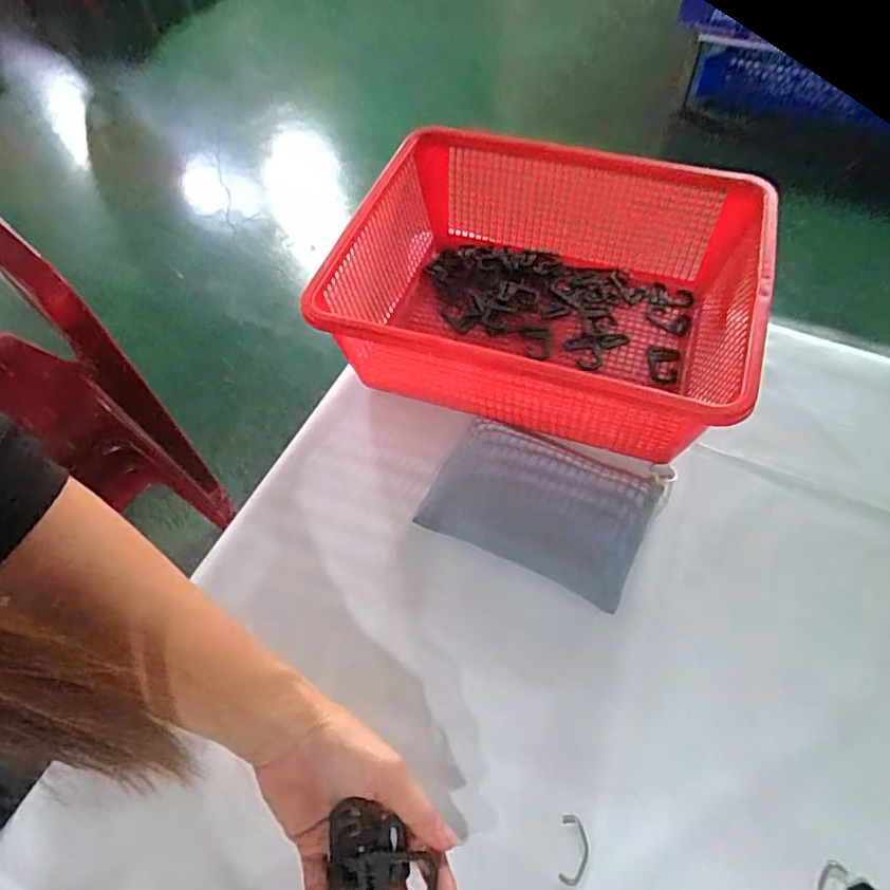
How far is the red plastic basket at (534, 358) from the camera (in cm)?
54.1
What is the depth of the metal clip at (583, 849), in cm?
36.3
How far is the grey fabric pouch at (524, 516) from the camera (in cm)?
47.5
